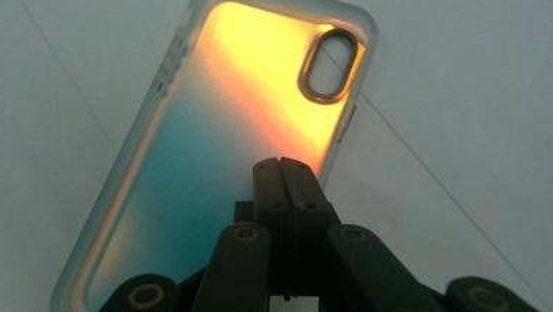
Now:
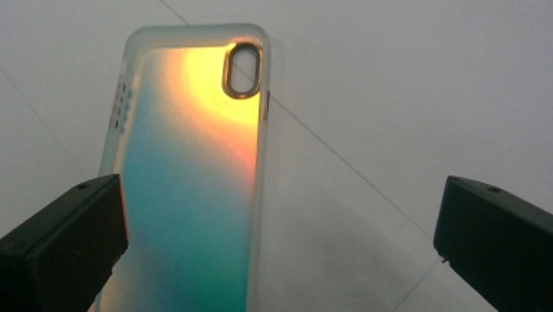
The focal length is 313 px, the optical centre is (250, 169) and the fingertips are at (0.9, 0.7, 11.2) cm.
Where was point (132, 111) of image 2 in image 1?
[182, 73]
